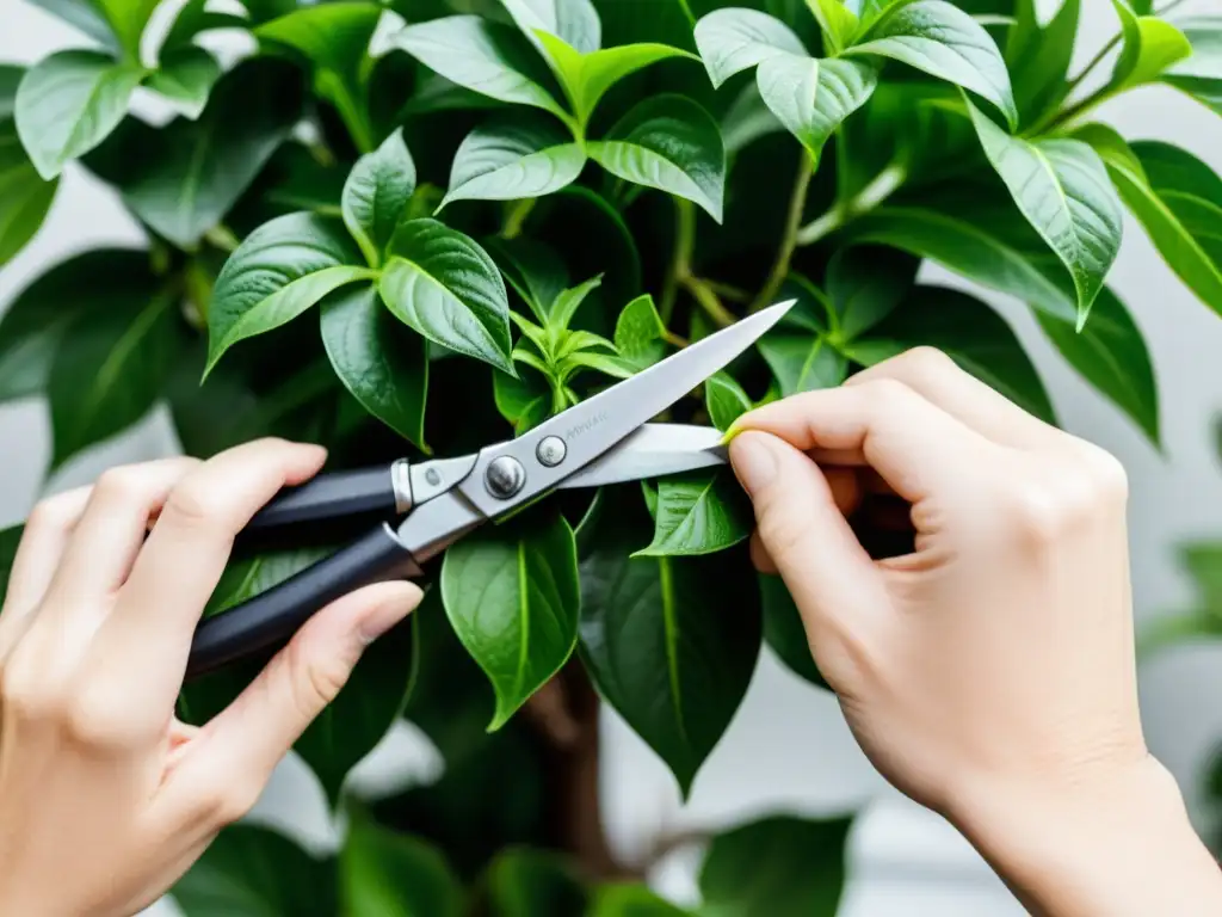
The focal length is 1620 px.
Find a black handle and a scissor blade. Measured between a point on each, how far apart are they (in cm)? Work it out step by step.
Black handle: at (297, 601), depth: about 44.2 cm
Scissor blade: at (603, 419), depth: about 43.7 cm
Difference in the image plane: about 9.7 cm
Depth difference = 44.2 - 43.7 = 0.5 cm
Total distance = sqrt(difference in the image plane^2 + depth difference^2) = sqrt(9.7^2 + 0.5^2) = 9.7 cm
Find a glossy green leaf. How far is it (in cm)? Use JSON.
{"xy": [666, 634], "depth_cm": 46.4}
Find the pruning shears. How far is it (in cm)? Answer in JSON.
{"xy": [475, 492], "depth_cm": 44.3}
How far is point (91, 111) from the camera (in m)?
0.451
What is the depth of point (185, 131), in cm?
49.6
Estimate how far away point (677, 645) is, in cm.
46.4
